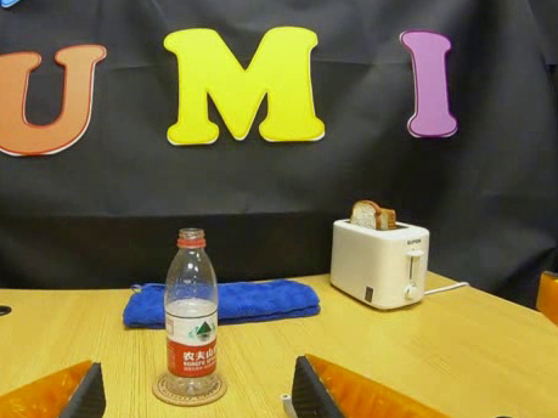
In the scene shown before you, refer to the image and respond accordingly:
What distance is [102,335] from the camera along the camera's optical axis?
1.709ft

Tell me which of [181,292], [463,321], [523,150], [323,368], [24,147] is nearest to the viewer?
[323,368]

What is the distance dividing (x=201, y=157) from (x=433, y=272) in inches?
24.80

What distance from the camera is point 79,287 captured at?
2.439 ft

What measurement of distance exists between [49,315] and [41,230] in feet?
0.760

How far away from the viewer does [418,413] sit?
0.343 feet

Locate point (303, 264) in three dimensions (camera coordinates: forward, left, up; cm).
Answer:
(85.6, -5.6, -13.9)

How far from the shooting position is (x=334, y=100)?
0.827 metres

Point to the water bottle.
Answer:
(191,315)

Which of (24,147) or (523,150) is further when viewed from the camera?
(523,150)

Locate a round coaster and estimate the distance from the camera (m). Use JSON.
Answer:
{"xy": [190, 393], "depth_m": 0.379}

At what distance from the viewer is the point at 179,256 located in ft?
1.263

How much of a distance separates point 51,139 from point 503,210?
1.050 meters

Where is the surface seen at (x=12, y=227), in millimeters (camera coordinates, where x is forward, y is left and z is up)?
(688, 563, -48)

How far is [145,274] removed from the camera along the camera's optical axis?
0.766m

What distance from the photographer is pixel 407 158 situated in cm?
87.6

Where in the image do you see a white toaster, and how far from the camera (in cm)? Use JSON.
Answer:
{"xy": [379, 261], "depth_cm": 64.9}

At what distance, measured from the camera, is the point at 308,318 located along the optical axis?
0.632 metres

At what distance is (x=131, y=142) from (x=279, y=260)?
1.380 ft
